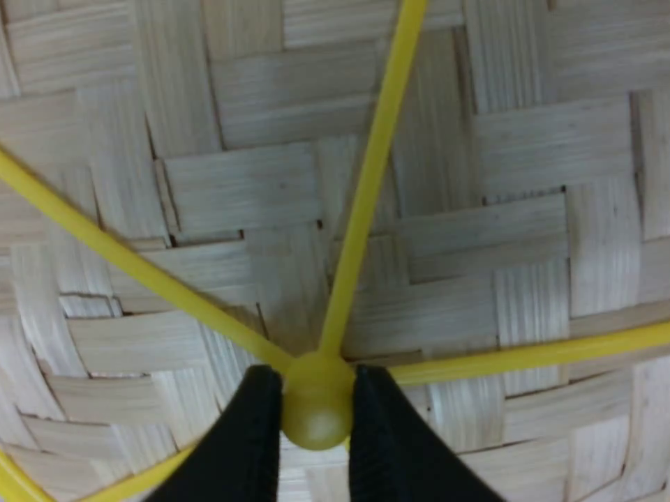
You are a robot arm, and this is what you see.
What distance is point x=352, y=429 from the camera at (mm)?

Around 111 mm

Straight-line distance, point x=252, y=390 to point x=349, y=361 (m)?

Around 0.038 m

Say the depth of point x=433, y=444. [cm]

Around 8.8 cm

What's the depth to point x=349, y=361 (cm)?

Around 13.6 cm

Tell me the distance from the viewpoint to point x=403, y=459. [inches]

Around 3.3 in

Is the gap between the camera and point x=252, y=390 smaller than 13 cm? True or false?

True

